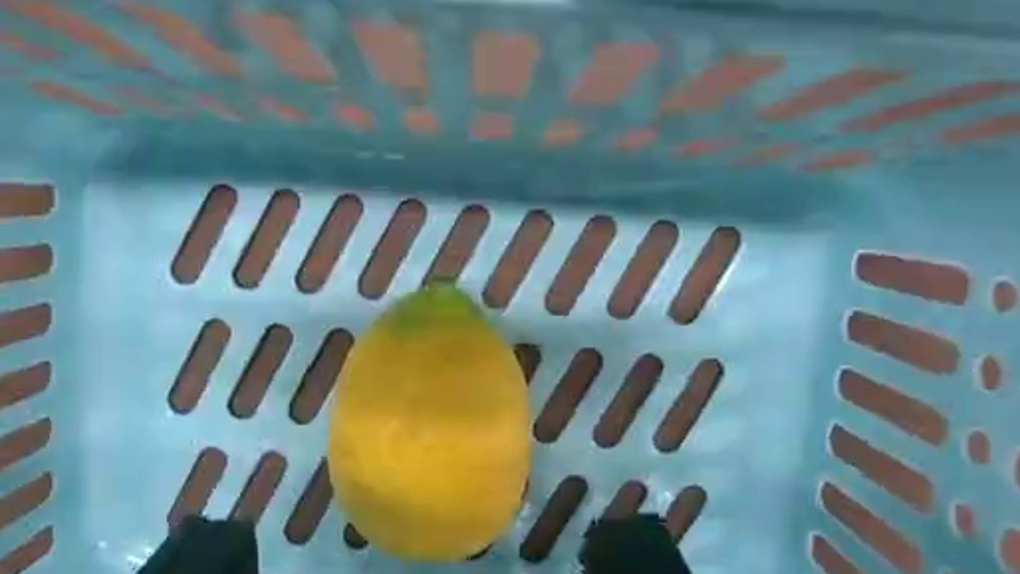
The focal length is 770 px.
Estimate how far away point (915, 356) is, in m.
0.216
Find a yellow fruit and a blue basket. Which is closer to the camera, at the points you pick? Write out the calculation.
Yellow fruit: pixel (429, 439), depth ≈ 22.1 cm
Blue basket: pixel (72, 147), depth ≈ 24.6 cm
Depths: 22.1 < 24.6
Closer: yellow fruit
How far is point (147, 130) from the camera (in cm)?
25.4
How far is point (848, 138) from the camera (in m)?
0.180
